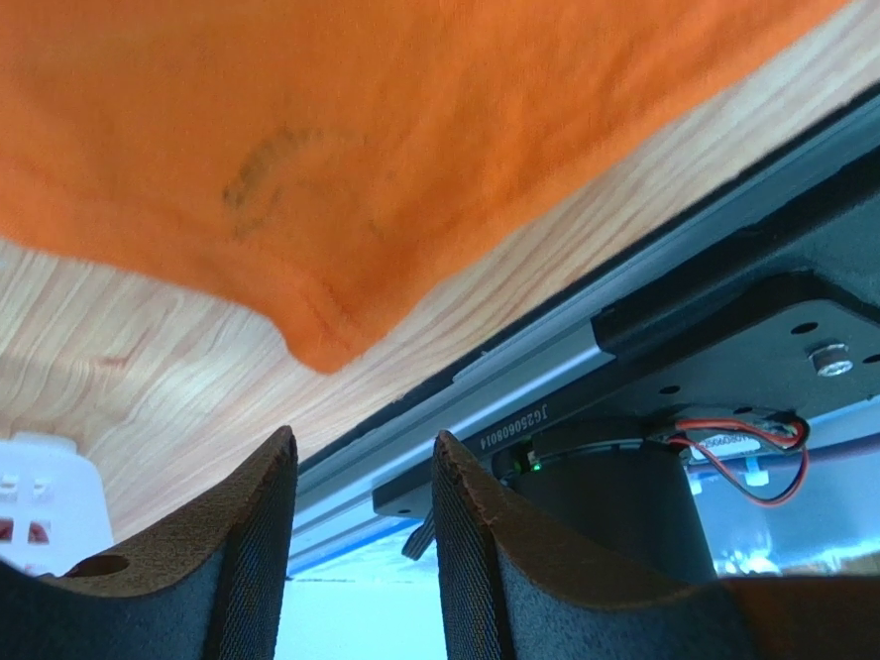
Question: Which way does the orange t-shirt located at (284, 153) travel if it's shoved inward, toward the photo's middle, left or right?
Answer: Right.

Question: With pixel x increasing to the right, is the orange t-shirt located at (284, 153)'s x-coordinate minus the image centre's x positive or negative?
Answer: Negative.

